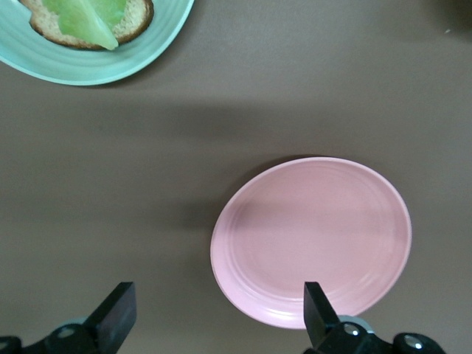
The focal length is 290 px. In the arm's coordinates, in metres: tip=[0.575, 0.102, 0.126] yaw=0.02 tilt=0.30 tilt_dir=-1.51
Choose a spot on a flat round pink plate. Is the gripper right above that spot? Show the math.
Flat round pink plate: pixel (310, 240)
Going straight down, the gripper lands at: (225, 193)
Gap right in the image ≈ 0.089 m
Gap up in the image ≈ -0.057 m
Image right, in the arm's axes = (cos(yaw), sin(yaw)) = (cos(0.02), sin(0.02)) = (1.000, 0.020)
Image up, in the arm's axes = (-sin(yaw), cos(yaw)) = (-0.020, 1.000)
Move = gap right * image right + gap up * image up = 0.089 * (1.000, 0.020) + (-0.057) * (-0.020, 1.000) = (0.090, -0.055) m
Target = tip + move = (0.575, 0.102) + (0.090, -0.055) = (0.665, 0.047) m
Length of the move = sqrt(0.090^2 + (-0.055)^2) = 0.105 m
Lined up (within 0.02 m)? 0.105 >= 0.02, so no
